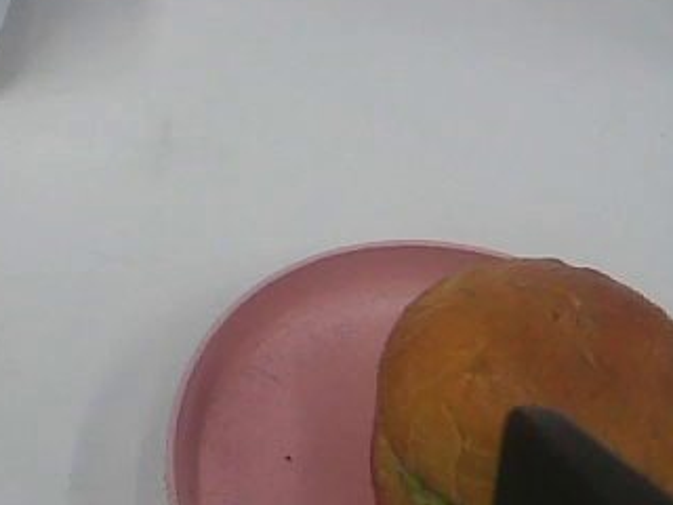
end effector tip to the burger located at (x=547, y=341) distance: 21.5 cm.
